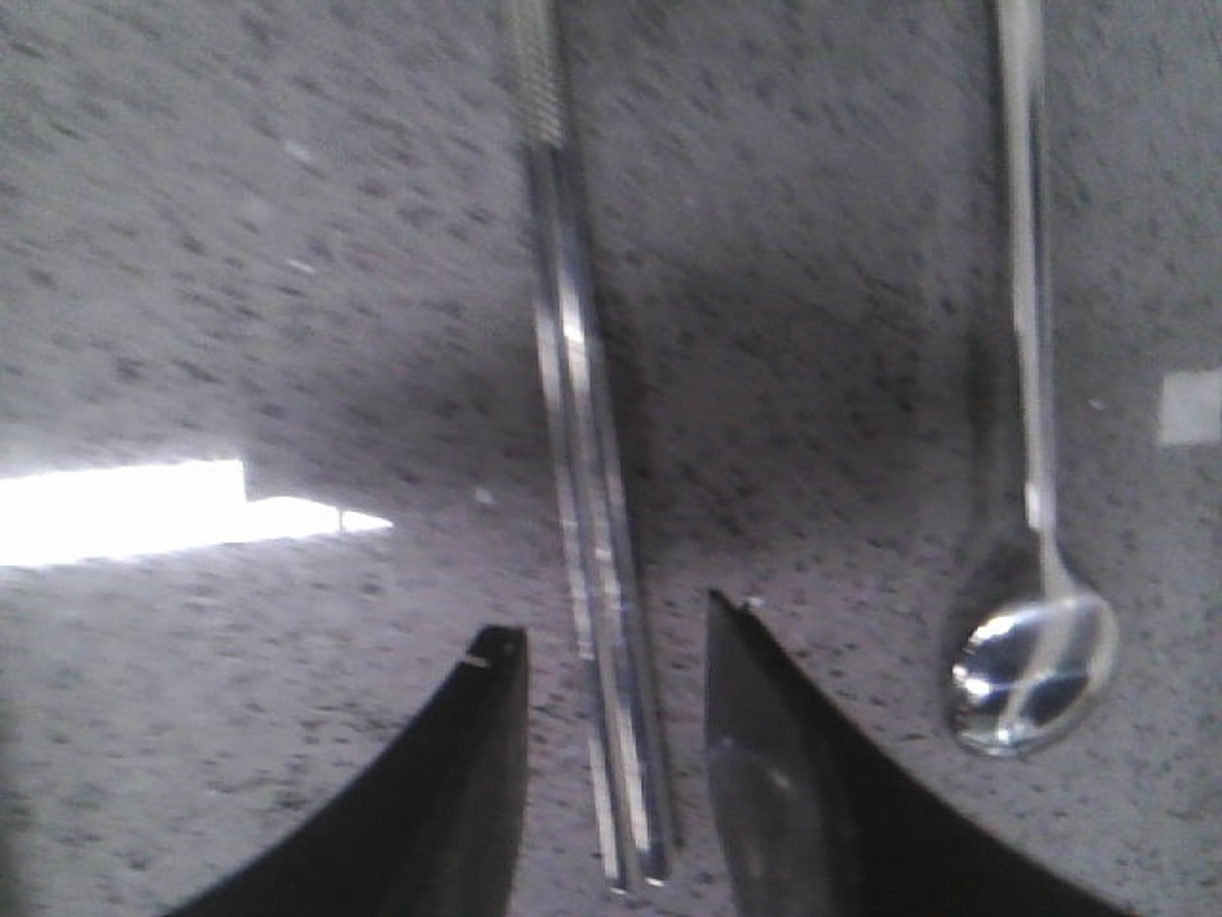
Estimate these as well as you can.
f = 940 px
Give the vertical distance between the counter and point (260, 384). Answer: About 0.000 m
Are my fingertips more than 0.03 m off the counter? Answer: Yes
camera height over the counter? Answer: About 0.174 m
